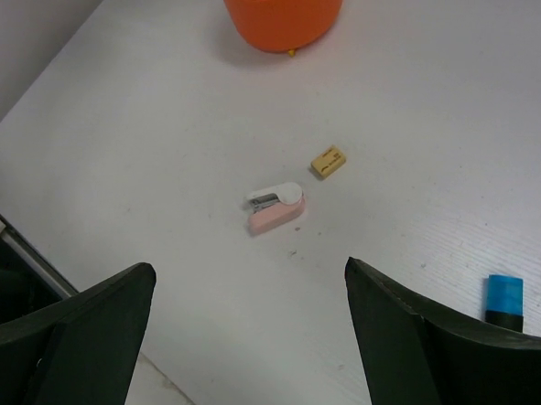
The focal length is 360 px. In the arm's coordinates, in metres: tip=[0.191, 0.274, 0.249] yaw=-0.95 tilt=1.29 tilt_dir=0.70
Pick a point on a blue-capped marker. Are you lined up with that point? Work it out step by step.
Blue-capped marker: at (505, 301)
Spot straight below the gripper: (320, 329)
Gap right in the image ~ 0.160 m
Gap up in the image ~ 0.014 m
Image right, in the arm's axes = (cos(yaw), sin(yaw)) = (cos(-0.95), sin(-0.95)) = (0.582, -0.813)
Image up, in the arm's axes = (-sin(yaw), cos(yaw)) = (0.813, 0.582)
Move = gap right * image right + gap up * image up = 0.160 * (0.582, -0.813) + 0.014 * (0.813, 0.582) = (0.105, -0.122) m
New position = tip + move = (0.191, 0.274) + (0.105, -0.122) = (0.296, 0.152) m
Distance to move = sqrt(0.105**2 + (-0.122)**2) = 0.161 m
Lined up (within 0.02 m)? 0.161 >= 0.02, so no
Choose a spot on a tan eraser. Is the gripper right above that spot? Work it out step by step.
Tan eraser: at (328, 162)
Spot straight below the gripper: (320, 329)
Gap right in the image ~ 0.024 m
Gap up in the image ~ 0.172 m
Image right, in the arm's axes = (cos(yaw), sin(yaw)) = (cos(-0.95), sin(-0.95)) = (0.582, -0.813)
Image up, in the arm's axes = (-sin(yaw), cos(yaw)) = (0.813, 0.582)
Move = gap right * image right + gap up * image up = 0.024 * (0.582, -0.813) + 0.172 * (0.813, 0.582) = (0.154, 0.081) m
New position = tip + move = (0.191, 0.274) + (0.154, 0.081) = (0.345, 0.355) m
Distance to move = sqrt(0.154**2 + 0.081**2) = 0.174 m
Lined up (within 0.02 m)? 0.174 >= 0.02, so no
